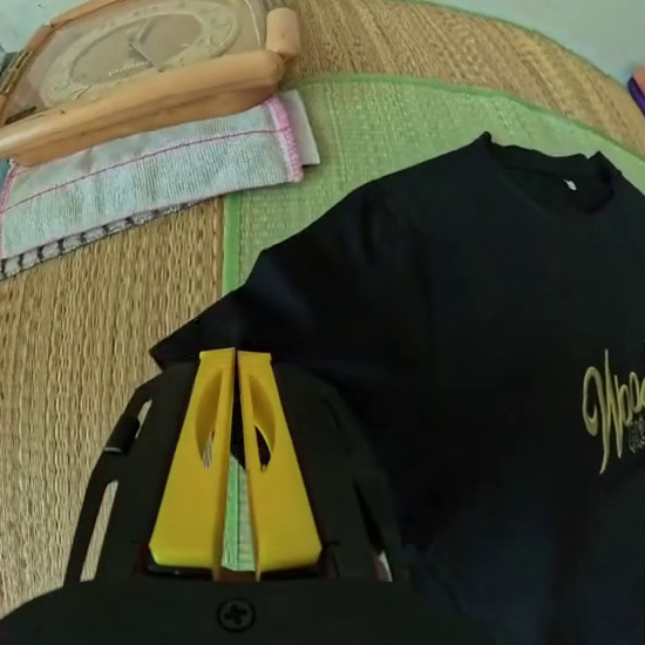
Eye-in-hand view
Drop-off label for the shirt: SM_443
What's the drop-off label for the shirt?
The shirt's drop-off label is SM_443.
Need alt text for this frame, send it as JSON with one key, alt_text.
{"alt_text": "Yellow-fingered gripper over a woven surface beside a black t-shirt, with a wooden-framed item and folded cloth behind"}
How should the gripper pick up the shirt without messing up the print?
Pinch the fabric gently at the sleeve or hem and keep the fingers off the lettering.
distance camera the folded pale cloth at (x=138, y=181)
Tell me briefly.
The depth is 33.3 cm.
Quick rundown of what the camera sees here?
A dark t-shirt with gold script lies spread out on a woven mat that has green and straw-coloured areas. A wooden-framed object rests by a folded pale cloth with pink edging at the upper left. Black gripper parts with two yellow fingers fill the lower left.
